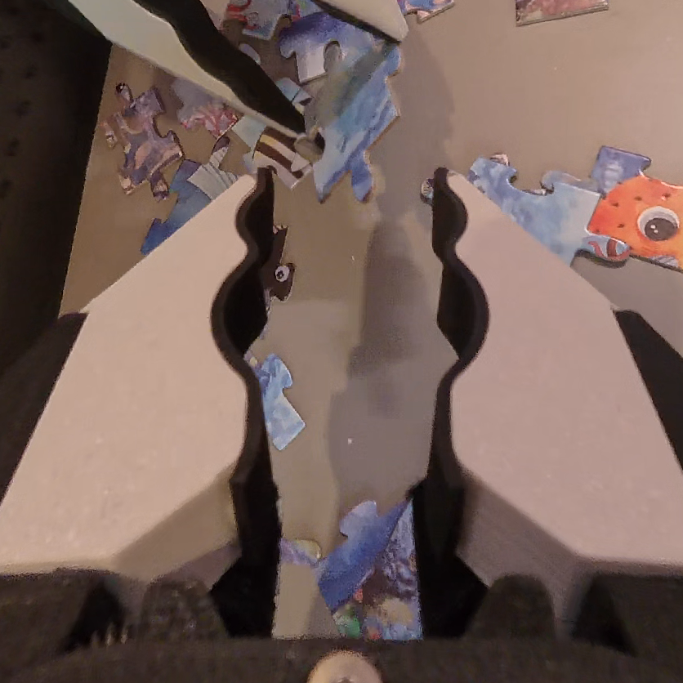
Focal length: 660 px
Q: Depth reading at the spot at pixel (673, 258)? Answer in a sentence.
A: Judging by eye, the spot at pixel (673, 258) is 206 mm from the camera.
Q: Depth reading at the spot at pixel (501, 559)? Answer in a sentence.
A: Judging by eye, the spot at pixel (501, 559) is 75 mm from the camera.
Q: Depth reading at the spot at pixel (83, 678)? Answer in a sentence.
A: Judging by eye, the spot at pixel (83, 678) is 55 mm from the camera.
Q: Depth reading at the spot at pixel (162, 198)? Answer in a sentence.
A: Judging by eye, the spot at pixel (162, 198) is 292 mm from the camera.
Q: Depth reading at the spot at pixel (632, 250)? Answer in a sentence.
A: Judging by eye, the spot at pixel (632, 250) is 211 mm from the camera.
Q: Depth reading at the spot at pixel (482, 44)? Answer in a sentence.
A: Judging by eye, the spot at pixel (482, 44) is 246 mm from the camera.
Q: Find the distance between the spot at pixel (238, 380) and the camera. Answer in a sentence.
A: Relative to the camera, the spot at pixel (238, 380) sits at a depth of 83 mm.
